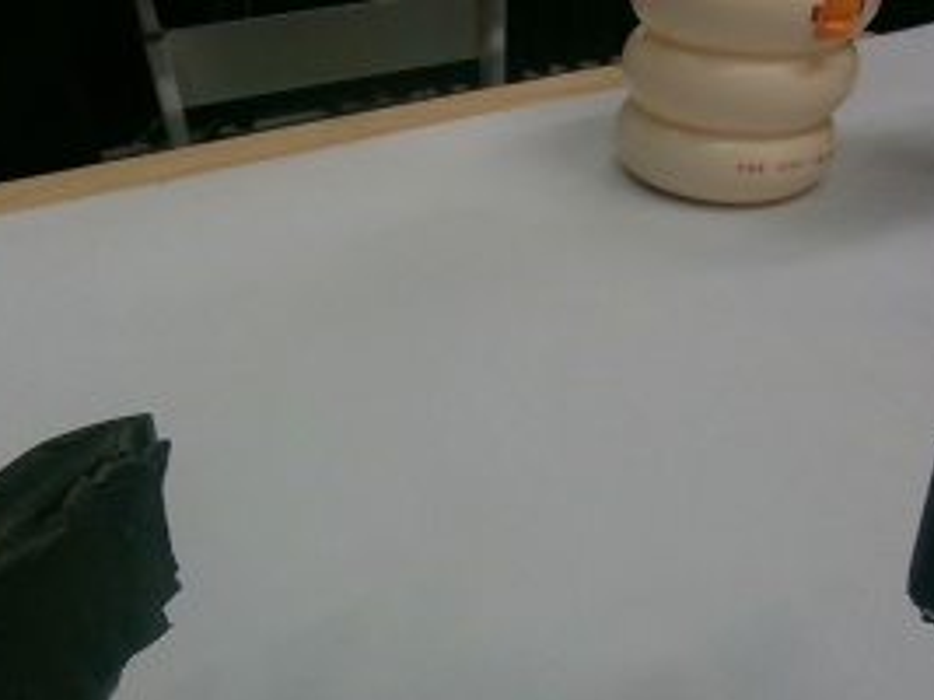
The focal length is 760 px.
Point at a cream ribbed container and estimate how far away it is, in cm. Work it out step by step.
Location: (739, 64)
Endpoints: (627, 101), (844, 101)
Size in pixels = 844 - 627 = 217 px
Actual size: about 9.2 cm
Distance = focal length * actual size / size in pixels = 760 * 9.2 / 217 = 32.2 cm
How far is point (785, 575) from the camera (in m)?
0.191
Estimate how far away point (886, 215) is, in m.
0.341
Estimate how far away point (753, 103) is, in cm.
31.4
